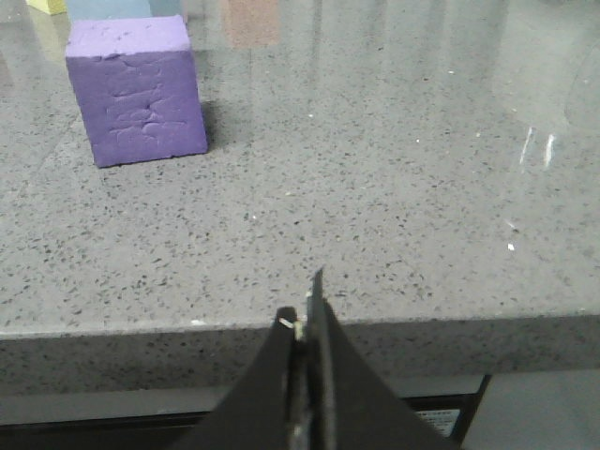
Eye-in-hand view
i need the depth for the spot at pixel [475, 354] Looks like 7.1in.
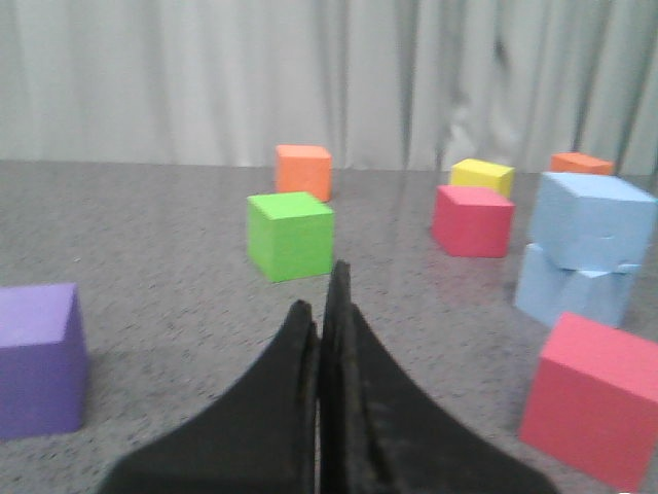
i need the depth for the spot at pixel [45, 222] Looks like 20.6in.
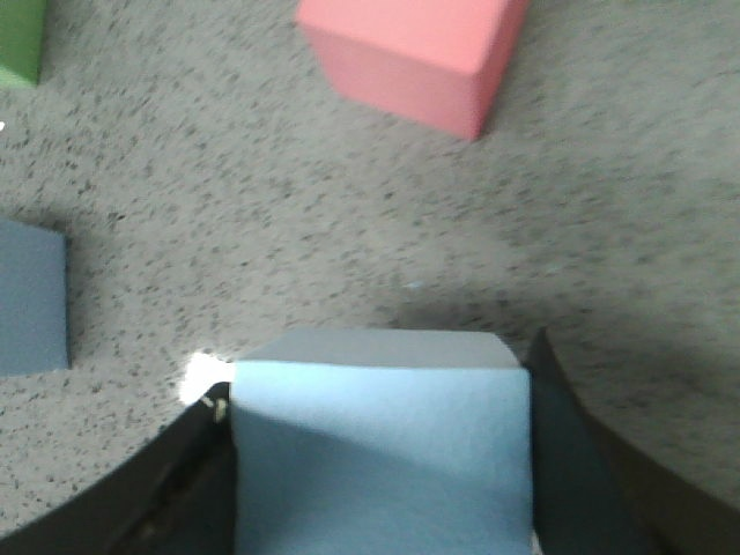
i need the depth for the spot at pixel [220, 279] Looks like 9.2in.
